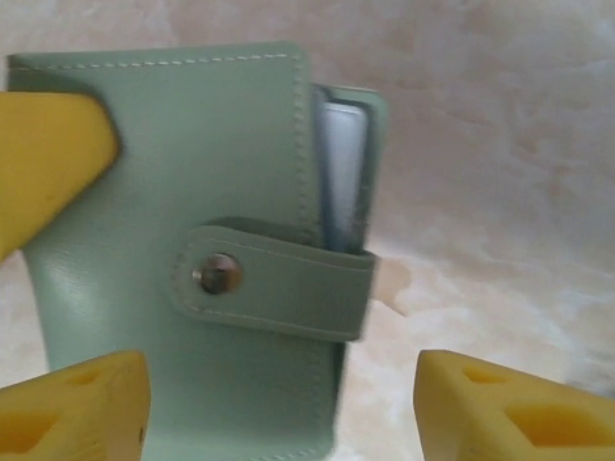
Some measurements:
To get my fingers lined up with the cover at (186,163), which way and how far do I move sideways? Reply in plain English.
It comes to 2.1 cm left.
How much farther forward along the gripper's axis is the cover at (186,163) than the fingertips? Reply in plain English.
4.0 cm in the pointing direction.
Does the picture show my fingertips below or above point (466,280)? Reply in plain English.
The fingertips appear below point (466,280) in the picture.
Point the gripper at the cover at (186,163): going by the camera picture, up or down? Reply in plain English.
Go up.
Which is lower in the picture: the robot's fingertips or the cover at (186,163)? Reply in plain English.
In the picture, the robot's fingertips appear lower than the cover at (186,163).
